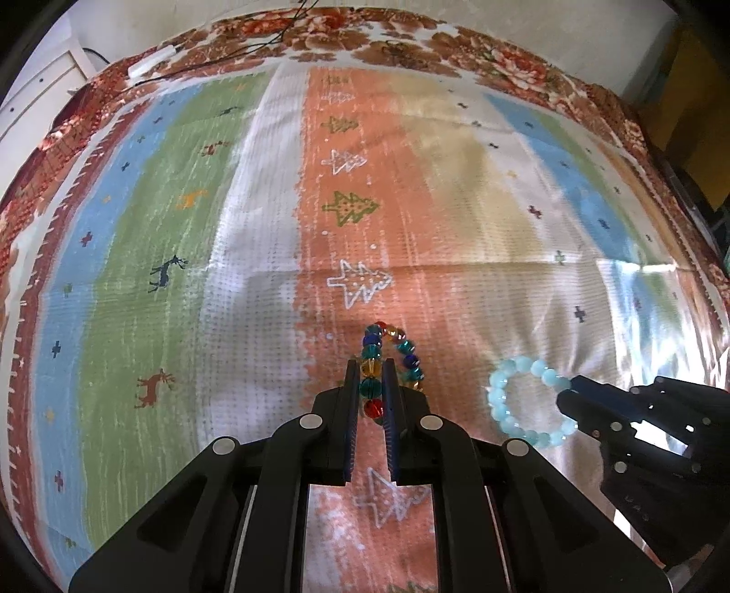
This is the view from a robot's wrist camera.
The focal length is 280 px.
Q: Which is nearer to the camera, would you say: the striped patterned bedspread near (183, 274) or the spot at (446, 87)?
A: striped patterned bedspread near (183, 274)
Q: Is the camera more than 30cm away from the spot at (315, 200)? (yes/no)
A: no
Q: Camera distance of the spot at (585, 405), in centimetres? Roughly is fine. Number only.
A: 12
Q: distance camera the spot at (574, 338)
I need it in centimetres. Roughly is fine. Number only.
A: 19
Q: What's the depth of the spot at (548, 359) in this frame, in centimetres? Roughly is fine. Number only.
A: 18
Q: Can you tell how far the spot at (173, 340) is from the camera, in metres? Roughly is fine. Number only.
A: 0.15
